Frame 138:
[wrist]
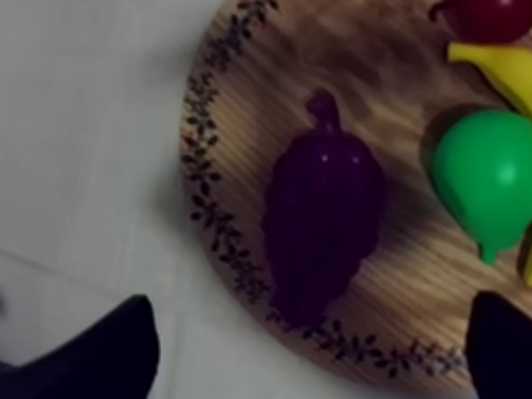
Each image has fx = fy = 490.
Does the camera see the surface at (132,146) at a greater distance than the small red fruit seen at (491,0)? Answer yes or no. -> yes
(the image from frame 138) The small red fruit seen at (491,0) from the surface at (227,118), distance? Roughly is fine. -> about 17 centimeters
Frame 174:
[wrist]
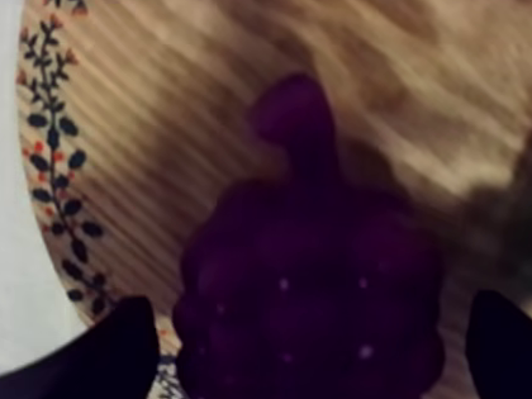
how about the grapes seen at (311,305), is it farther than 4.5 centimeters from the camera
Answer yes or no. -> yes
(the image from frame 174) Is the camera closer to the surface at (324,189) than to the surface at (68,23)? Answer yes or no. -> yes
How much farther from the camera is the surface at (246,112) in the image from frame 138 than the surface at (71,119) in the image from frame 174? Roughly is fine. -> 16 centimeters
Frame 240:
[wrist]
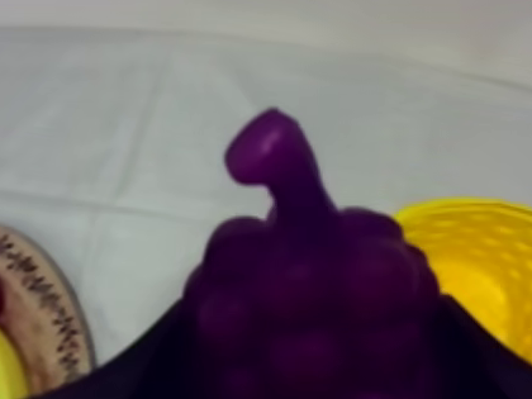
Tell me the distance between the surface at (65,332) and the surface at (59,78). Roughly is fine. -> about 26 centimeters
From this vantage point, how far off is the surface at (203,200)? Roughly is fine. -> about 42 centimeters
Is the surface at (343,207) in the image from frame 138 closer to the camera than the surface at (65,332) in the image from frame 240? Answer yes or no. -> yes
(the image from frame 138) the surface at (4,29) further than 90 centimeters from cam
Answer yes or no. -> no
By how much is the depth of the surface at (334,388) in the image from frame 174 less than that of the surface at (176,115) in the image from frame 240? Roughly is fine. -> 36 centimeters
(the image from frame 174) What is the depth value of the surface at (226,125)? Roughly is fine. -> about 13 centimeters
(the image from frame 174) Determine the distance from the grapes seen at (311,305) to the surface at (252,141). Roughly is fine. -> about 5 centimeters
